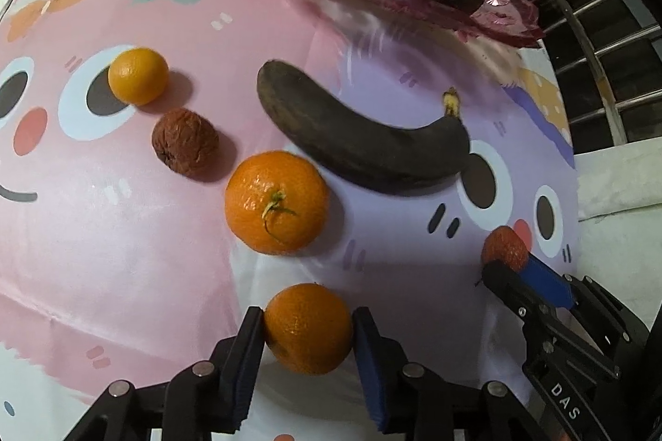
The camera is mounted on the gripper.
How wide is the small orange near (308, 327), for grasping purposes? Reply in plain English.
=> To grasp the small orange near (308, 327), the gripper must open about 3.5 cm.
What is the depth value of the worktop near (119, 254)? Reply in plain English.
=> Relative to the camera, the worktop near (119, 254) sits at a depth of 12.5 cm.
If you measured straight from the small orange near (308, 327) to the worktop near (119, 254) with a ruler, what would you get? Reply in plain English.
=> Straight-line distance, the small orange near (308, 327) to the worktop near (119, 254): 10.1 cm.
